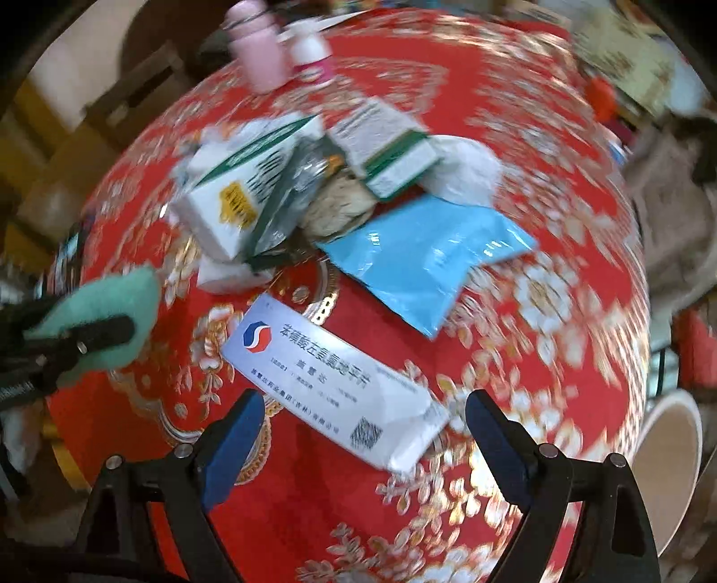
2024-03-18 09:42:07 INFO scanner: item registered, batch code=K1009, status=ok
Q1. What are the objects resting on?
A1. They are on a table covered with a red cloth that has a gold and white floral pattern.

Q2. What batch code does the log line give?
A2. The batch code is K1009.

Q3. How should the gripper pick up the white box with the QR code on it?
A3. Close the jaws gently across its narrower sides so the thin cardboard isn't crushed.

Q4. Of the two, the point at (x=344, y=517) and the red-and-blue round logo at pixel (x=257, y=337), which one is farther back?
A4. The red-and-blue round logo at pixel (x=257, y=337)

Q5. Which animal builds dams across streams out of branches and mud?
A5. Beavers build dams across streams out of branches and mud.

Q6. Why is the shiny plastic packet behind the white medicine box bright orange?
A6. It isn't orange; the shiny packet behind the white box is light blue.

